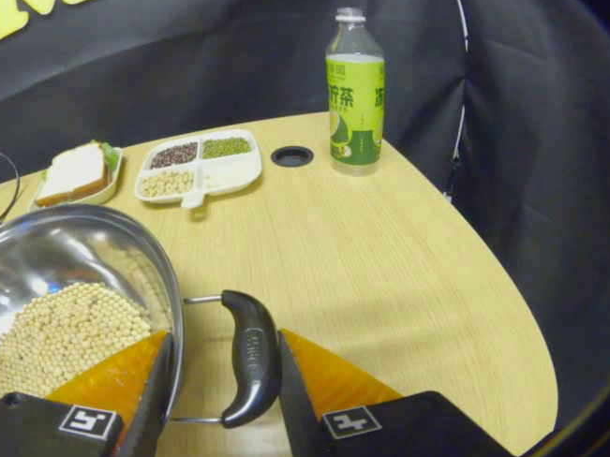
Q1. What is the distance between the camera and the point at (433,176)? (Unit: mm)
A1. About 818 millimetres.

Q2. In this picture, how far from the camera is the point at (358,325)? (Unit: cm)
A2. About 20.3 centimetres.

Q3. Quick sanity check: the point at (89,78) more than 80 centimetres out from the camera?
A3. No.

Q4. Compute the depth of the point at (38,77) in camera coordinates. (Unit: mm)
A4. About 359 millimetres.

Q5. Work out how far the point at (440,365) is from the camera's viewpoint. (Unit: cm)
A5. About 17.3 centimetres.

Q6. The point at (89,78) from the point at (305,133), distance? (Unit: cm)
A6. About 45.0 centimetres.

